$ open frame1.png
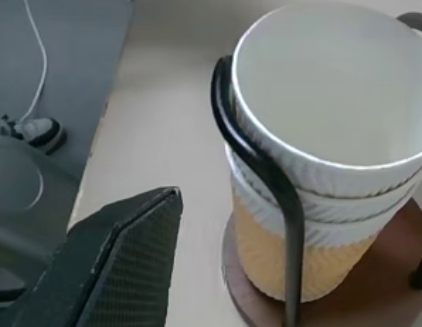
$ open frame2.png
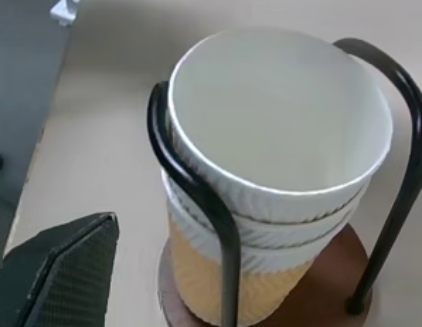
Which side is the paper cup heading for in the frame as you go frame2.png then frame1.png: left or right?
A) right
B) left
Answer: A) right
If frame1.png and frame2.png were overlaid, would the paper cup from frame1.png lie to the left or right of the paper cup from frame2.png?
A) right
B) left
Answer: A) right
